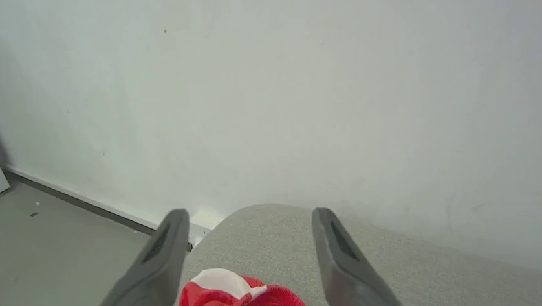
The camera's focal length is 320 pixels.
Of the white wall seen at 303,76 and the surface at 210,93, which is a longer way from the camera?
the surface at 210,93
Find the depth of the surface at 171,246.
around 84 millimetres
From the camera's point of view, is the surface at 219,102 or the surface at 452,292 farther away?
the surface at 219,102
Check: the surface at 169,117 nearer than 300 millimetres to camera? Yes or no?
no
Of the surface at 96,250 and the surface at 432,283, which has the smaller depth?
the surface at 432,283
